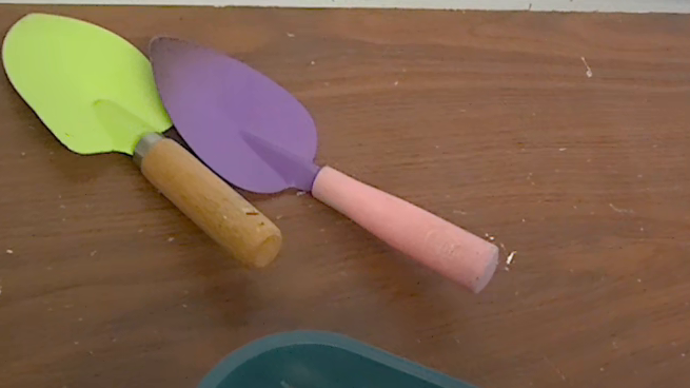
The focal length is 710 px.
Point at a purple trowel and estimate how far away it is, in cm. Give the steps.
Position in the image: (244, 123)
Opposite edges: (149, 56), (440, 272)
Size in pixels = √((440 - 149)² + (272 - 56)²) = 362 px
Physical size ≈ 19.0 cm
Depth = focal length · physical size / size in pixels = 710 · 19.0 / 362 = 37.3 cm
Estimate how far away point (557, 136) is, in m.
0.482
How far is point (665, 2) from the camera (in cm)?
62.7
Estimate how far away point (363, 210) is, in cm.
36.9
